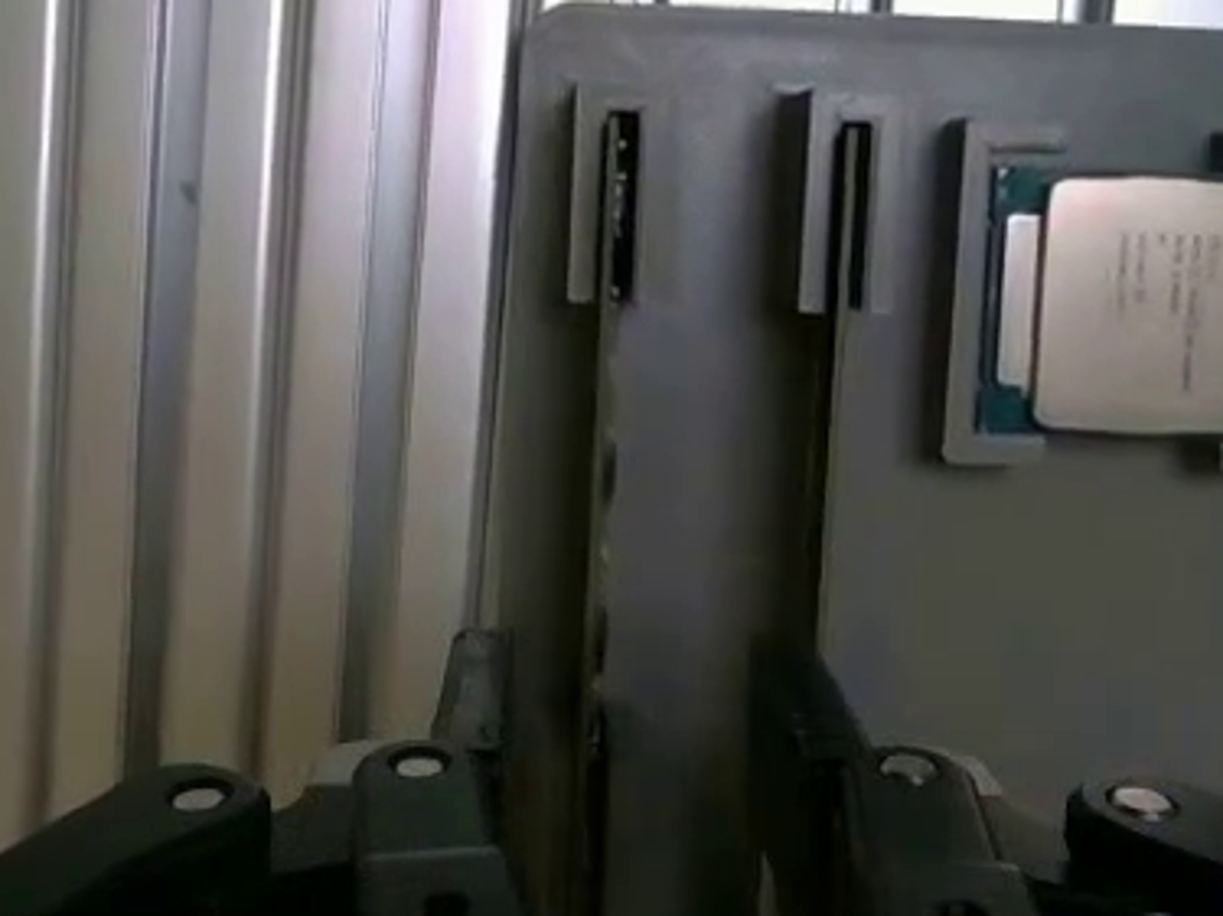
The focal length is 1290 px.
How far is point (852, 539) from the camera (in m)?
0.23
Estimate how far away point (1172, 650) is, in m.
0.23
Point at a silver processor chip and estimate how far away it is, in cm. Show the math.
Pixel: (1152, 262)
Endpoints: (1145, 431), (1161, 181)
Apparent size = sqrt((1161 - 1145)**2 + (431 - 181)**2) = 251 px
Actual size ~ 4.1 cm
Depth = focal length * actual size / apparent size = 1290 * 4.1 / 251 = 21.1 cm
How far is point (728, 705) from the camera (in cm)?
23.0
